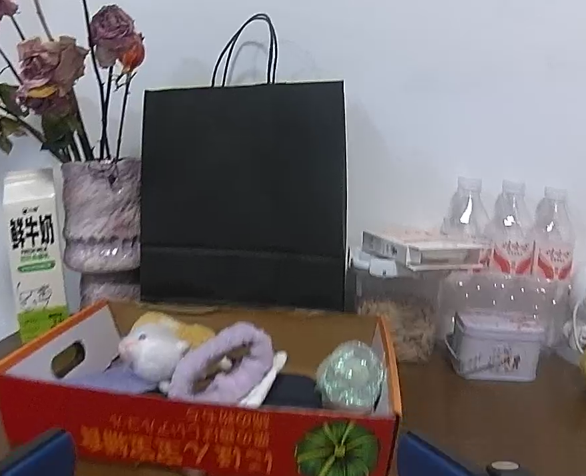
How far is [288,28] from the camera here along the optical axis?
2.109 feet

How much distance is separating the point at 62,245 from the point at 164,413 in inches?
14.82

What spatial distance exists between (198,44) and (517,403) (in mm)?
612

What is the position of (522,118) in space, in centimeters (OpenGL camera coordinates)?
(31.2, 17.1, -61.0)

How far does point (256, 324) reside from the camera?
54.0cm

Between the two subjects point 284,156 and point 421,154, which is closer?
point 284,156

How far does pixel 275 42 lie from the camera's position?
611 mm

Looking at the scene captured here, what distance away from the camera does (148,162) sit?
1.928ft

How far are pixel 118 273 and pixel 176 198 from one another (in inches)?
5.12

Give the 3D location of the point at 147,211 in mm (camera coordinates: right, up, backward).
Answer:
(-178, 36, -595)

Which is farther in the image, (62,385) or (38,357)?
(38,357)

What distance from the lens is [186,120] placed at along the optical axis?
1.889 ft

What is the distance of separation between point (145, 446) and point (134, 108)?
0.515 meters

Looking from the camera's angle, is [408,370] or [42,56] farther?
[408,370]

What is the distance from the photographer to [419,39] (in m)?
0.619

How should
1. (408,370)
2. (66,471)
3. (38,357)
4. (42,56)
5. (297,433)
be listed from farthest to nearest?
1. (408,370)
2. (42,56)
3. (38,357)
4. (297,433)
5. (66,471)

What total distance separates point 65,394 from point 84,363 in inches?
6.15

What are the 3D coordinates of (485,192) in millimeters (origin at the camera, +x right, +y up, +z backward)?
(260, 68, -634)

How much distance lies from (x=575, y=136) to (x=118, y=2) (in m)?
0.685

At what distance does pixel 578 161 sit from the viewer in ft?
1.981

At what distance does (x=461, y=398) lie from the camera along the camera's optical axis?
1.571 ft

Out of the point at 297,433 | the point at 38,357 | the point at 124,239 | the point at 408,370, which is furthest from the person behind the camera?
the point at 124,239

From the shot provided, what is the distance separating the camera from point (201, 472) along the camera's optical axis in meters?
0.330
